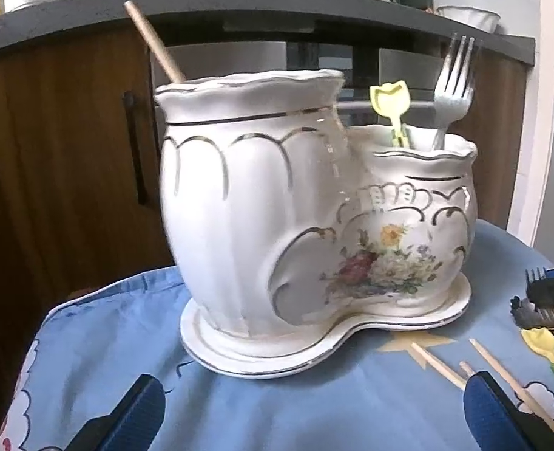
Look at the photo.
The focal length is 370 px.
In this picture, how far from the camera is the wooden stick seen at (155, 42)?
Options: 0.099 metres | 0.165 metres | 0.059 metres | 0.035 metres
0.165 metres
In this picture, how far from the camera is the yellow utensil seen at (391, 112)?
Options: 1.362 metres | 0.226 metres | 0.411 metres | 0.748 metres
0.226 metres
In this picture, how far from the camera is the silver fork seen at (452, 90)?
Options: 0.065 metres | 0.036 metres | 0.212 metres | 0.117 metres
0.212 metres
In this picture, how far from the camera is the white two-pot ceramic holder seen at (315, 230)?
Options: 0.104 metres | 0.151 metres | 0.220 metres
0.151 metres
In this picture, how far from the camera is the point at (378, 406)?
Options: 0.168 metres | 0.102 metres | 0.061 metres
0.168 metres
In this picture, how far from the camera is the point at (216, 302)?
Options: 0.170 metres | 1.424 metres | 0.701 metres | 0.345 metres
0.170 metres
